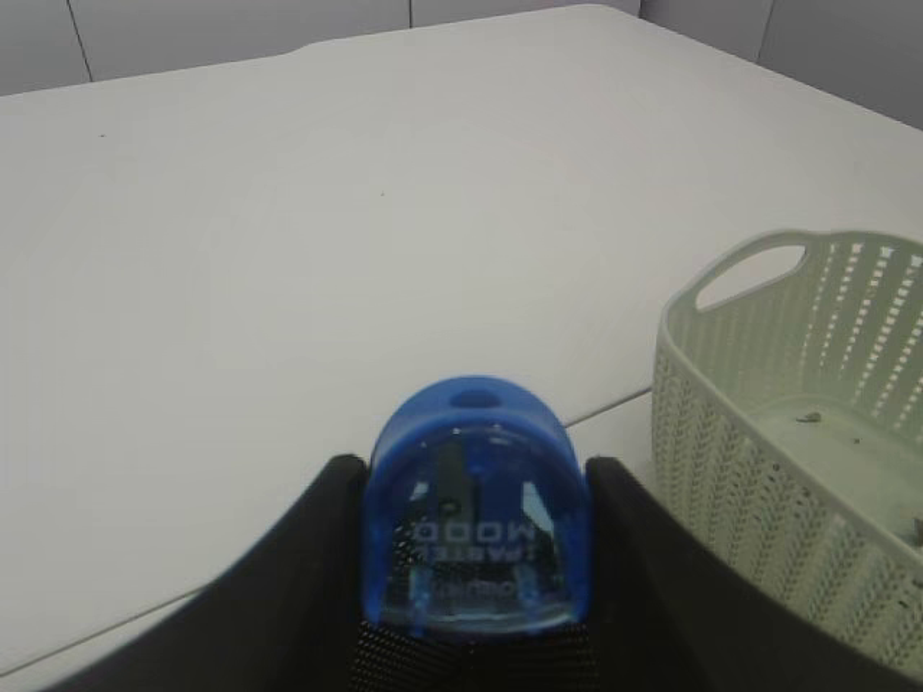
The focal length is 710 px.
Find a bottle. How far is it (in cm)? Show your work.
Location: (476, 503)
Endpoints: (475, 378), (475, 637)
Apparent size = 637 - 378 = 259 px
Actual size ≈ 4.1 cm
Depth = focal length × actual size / apparent size = 710 × 4.1 / 259 = 11.2 cm
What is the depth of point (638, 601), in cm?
8.6
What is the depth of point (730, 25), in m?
0.870
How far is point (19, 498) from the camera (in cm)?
30.1
